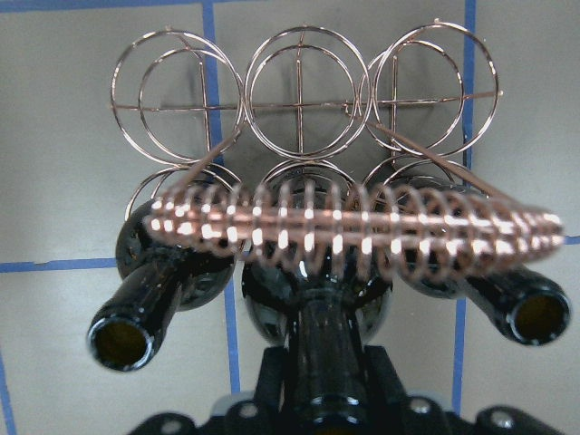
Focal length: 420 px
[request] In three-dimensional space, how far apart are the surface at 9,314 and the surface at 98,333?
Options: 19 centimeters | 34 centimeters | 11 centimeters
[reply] 34 centimeters
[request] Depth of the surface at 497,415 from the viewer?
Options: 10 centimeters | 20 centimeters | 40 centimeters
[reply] 10 centimeters
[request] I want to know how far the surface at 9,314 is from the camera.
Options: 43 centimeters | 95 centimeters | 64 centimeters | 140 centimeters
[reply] 43 centimeters
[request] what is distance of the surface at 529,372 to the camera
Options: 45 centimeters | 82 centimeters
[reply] 45 centimeters
